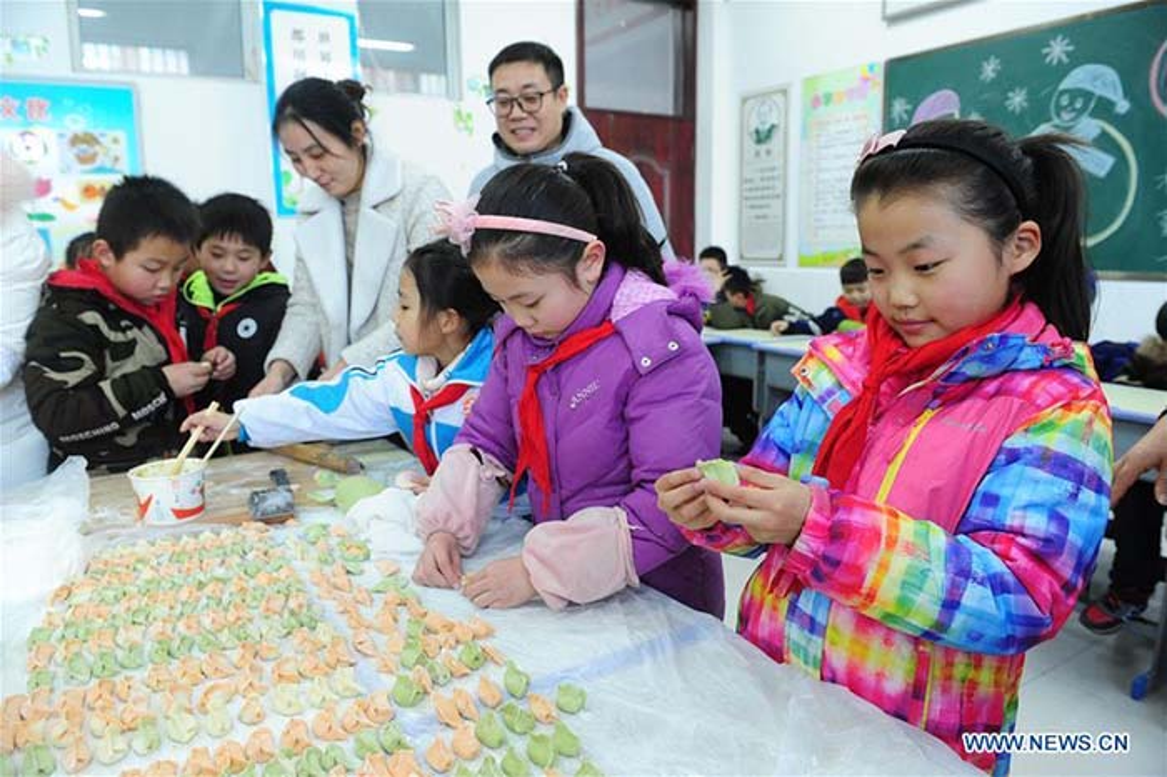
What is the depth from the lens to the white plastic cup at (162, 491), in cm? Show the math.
Edge pixels: (127, 476), (205, 476)
Real span parallel to the image plane ≈ 13.5 cm
Span in pixels = 205 - 127 = 78 px
Focal length ≈ 760 px
Depth = focal length * real span / span in pixels = 760 * 13.5 / 78 = 131.5 cm
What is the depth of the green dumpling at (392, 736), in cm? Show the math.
Edge pixels: (387, 724), (398, 750)
Real span parallel to the image plane ≈ 2.8 cm
Span in pixels = sqrt((398 - 387)^2 + (750 - 724)^2) = 28 px
Depth = focal length * real span / span in pixels = 760 * 2.8 / 28 = 76.0 cm
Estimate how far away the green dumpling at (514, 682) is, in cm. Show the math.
Edge pixels: (514, 664), (514, 697)
Real span parallel to the image plane ≈ 3.6 cm
Span in pixels = 697 - 664 = 33 px
Depth = focal length * real span / span in pixels = 760 * 3.6 / 33 = 82.9 cm
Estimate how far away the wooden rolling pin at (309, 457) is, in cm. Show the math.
Edge pixels: (276, 447), (363, 470)
Real span parallel to the image plane ≈ 19.7 cm
Span in pixels = sqrt((363 - 276)^2 + (470 - 447)^2) = 90 px
Depth = focal length * real span / span in pixels = 760 * 19.7 / 90 = 166.4 cm
